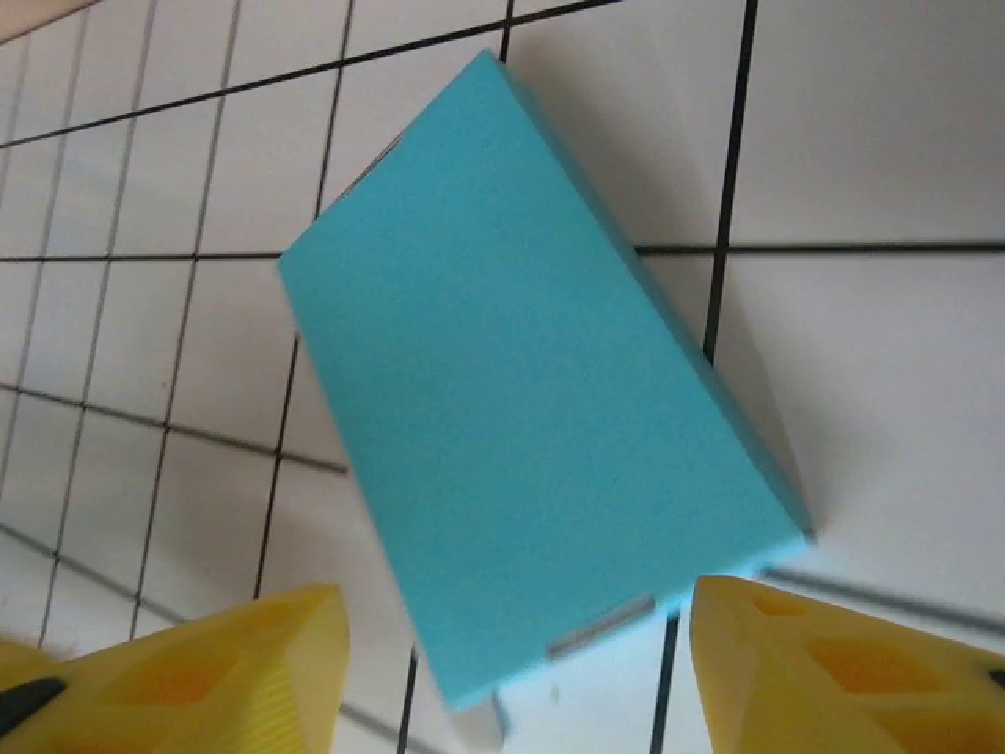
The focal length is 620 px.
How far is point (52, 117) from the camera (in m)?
0.486
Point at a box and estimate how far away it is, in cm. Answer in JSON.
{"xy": [534, 393], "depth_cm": 20.3}
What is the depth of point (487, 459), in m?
0.209
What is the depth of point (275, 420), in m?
0.310
